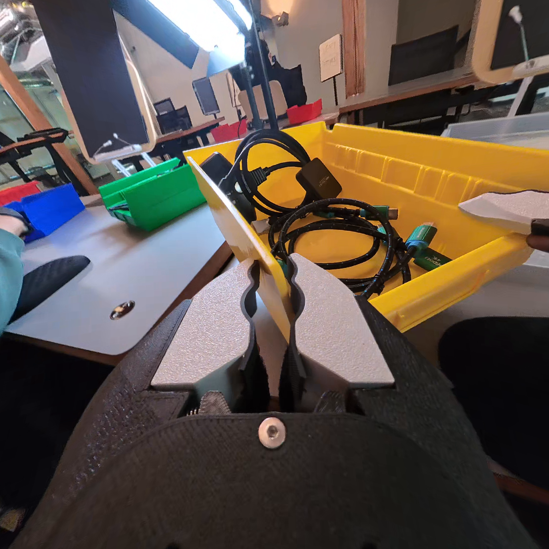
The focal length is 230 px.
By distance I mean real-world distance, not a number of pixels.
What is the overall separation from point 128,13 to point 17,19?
4674 millimetres

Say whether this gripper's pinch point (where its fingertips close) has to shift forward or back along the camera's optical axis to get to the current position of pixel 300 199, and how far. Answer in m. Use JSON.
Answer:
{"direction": "forward", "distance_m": 0.228}

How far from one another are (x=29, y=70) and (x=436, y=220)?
7.43 m

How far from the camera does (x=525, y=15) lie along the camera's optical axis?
0.38 m

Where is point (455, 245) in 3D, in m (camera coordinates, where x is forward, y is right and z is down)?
(0.220, 0.173, -0.028)

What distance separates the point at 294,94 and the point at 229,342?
9.270 ft

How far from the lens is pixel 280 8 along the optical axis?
4.84 metres

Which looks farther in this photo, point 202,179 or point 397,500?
point 202,179

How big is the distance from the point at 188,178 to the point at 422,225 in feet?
1.75

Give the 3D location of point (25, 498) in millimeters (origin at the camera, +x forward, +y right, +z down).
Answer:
(448, -485, 436)

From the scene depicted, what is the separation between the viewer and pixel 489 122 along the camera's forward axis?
0.40 meters

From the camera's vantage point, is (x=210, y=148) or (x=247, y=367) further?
(x=210, y=148)

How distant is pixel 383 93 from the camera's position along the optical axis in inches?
62.63

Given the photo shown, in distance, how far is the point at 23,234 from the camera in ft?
1.53

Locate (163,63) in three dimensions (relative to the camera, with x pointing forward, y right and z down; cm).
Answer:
(428.6, -207.3, -392.4)

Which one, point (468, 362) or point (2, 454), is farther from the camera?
point (2, 454)

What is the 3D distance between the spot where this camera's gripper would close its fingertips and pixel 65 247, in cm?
73.7

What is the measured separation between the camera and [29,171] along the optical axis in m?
3.69

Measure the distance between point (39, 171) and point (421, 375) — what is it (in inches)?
216.93

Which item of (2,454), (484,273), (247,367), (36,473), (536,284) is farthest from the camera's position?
(36,473)

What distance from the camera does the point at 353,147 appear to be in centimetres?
30.3

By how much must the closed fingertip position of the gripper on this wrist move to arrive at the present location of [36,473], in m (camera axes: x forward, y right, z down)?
(0.305, -0.463, 0.397)

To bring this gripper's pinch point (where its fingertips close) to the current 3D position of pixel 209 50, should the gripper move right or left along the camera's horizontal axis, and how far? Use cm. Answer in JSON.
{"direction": "left", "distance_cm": 19.9}

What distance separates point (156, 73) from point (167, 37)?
528.8 centimetres

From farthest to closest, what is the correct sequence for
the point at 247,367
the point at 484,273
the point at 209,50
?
the point at 209,50 > the point at 484,273 > the point at 247,367

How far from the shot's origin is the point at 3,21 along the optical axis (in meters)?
3.02

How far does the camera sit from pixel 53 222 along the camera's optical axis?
795 millimetres
